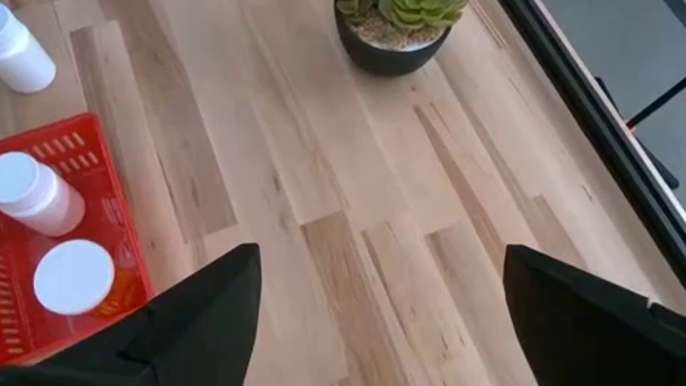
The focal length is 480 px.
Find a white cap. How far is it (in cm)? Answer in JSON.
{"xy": [74, 275], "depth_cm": 29.1}
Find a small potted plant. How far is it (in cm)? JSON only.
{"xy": [396, 6], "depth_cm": 38.4}
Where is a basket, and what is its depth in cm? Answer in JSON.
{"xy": [8, 332], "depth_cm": 31.8}
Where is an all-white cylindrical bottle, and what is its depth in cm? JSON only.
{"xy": [5, 45], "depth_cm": 35.8}
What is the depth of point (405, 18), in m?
0.382
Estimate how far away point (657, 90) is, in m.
1.549
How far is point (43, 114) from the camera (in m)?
0.404
